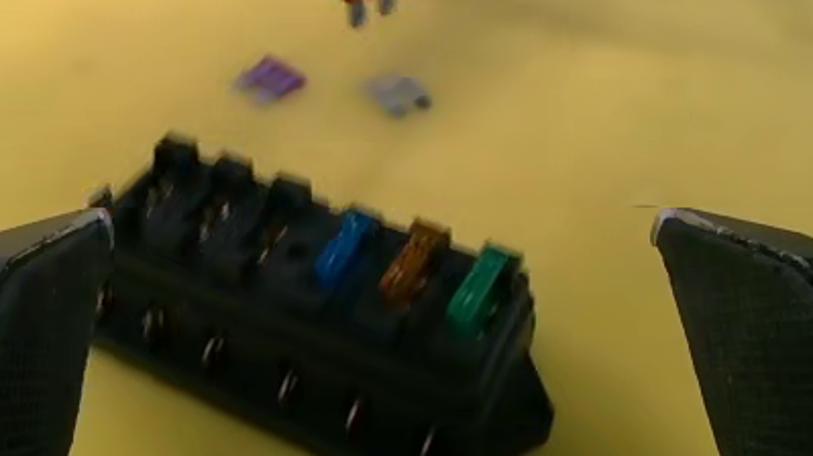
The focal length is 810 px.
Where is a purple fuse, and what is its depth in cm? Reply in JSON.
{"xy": [272, 78], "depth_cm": 27.4}
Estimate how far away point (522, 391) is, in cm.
16.0
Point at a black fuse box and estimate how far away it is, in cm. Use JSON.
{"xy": [249, 296], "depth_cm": 15.7}
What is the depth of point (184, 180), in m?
0.179
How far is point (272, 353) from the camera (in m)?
0.158
